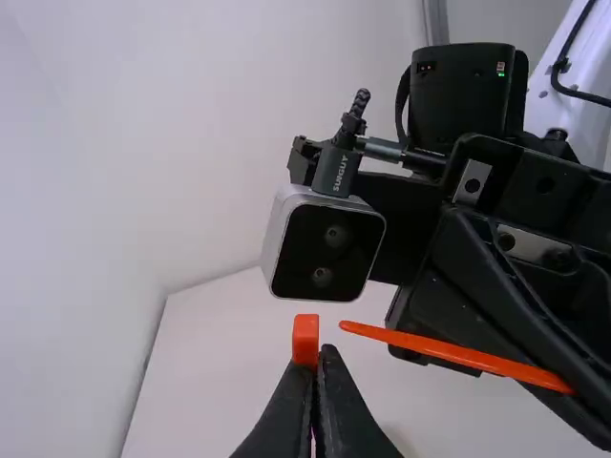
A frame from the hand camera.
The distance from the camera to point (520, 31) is 83 cm.
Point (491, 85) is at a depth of 20 cm.
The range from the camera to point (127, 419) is 62 cm.
